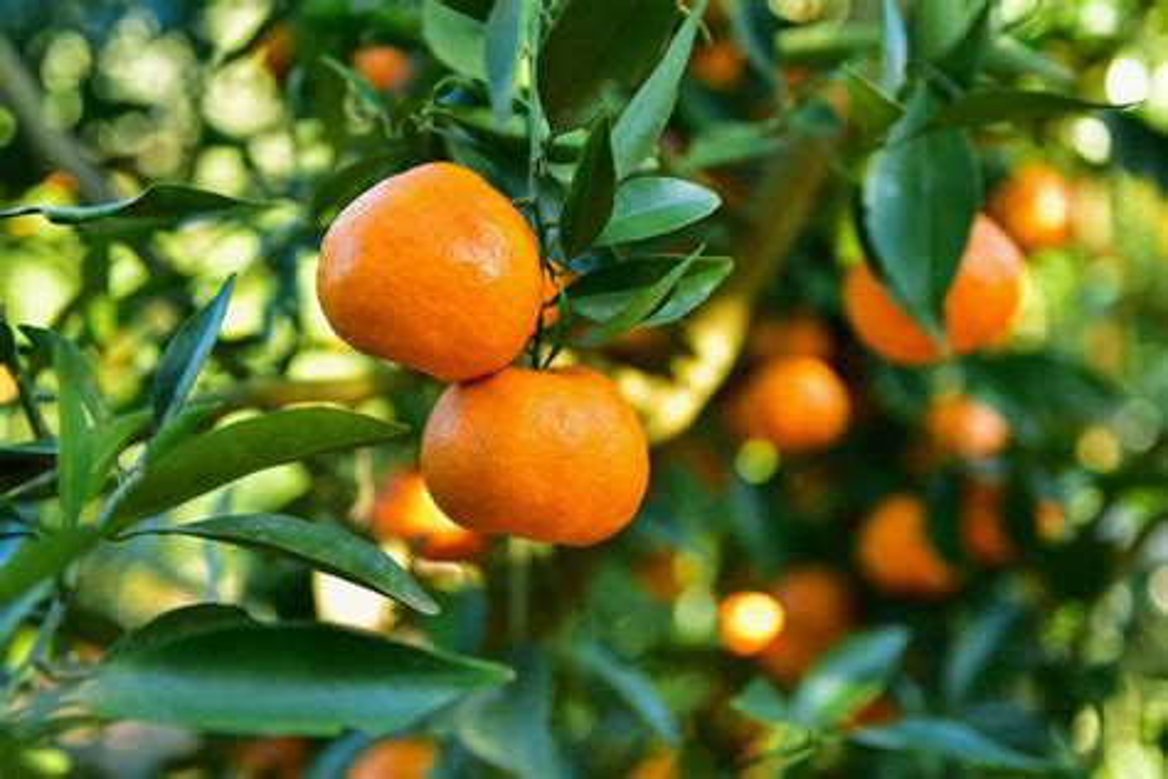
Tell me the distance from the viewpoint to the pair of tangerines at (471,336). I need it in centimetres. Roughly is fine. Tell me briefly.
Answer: The camera sees the pair of tangerines at (471,336) at a depth of 64 centimetres.
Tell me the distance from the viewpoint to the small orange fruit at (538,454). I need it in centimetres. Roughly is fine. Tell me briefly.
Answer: The camera sees the small orange fruit at (538,454) at a depth of 65 centimetres.
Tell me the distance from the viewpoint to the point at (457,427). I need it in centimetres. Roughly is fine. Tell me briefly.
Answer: The camera sees the point at (457,427) at a depth of 65 centimetres.
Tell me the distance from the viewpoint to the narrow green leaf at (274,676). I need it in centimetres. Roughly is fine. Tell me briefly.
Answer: The camera sees the narrow green leaf at (274,676) at a depth of 53 centimetres.
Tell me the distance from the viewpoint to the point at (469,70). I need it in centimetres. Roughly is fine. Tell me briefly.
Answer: The camera sees the point at (469,70) at a depth of 69 centimetres.
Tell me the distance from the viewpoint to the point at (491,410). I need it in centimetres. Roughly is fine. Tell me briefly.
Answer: The camera sees the point at (491,410) at a depth of 65 centimetres.
